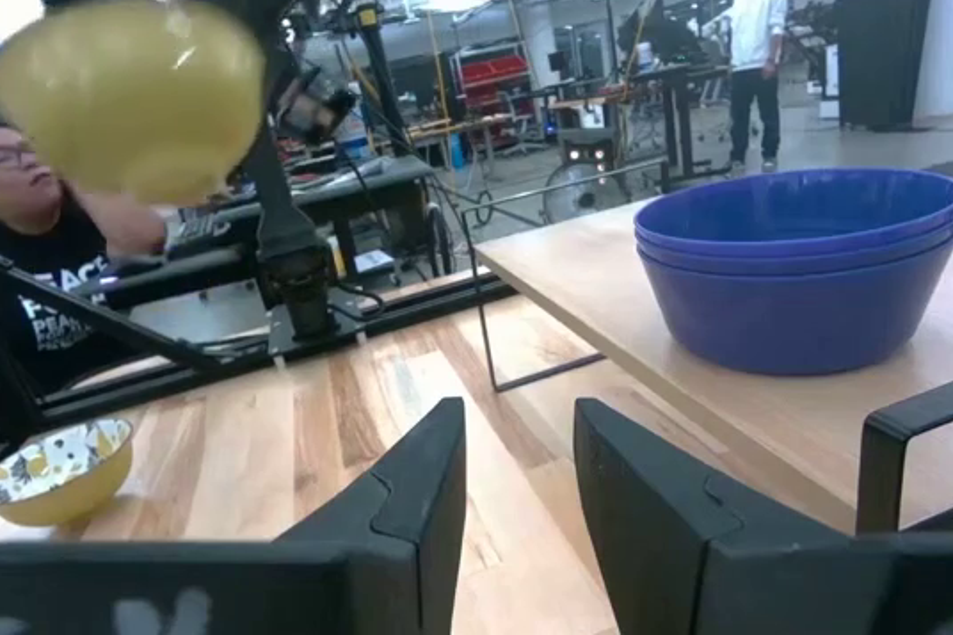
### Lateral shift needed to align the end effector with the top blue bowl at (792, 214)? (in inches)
right: 5.9 in

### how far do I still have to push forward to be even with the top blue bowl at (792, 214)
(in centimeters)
18.5 cm

